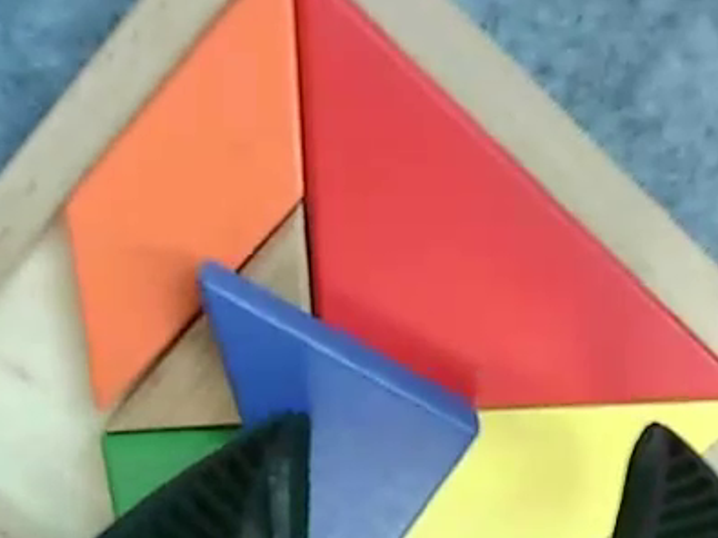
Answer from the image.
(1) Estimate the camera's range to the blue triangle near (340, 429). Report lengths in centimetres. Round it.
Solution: 12 centimetres
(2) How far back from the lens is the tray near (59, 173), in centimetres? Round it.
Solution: 12 centimetres
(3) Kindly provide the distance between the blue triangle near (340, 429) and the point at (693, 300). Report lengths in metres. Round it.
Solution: 0.06 metres
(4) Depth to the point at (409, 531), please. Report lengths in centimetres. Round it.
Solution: 14 centimetres
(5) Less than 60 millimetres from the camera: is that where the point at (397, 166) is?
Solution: no
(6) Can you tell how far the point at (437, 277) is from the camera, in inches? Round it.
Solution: 5 inches
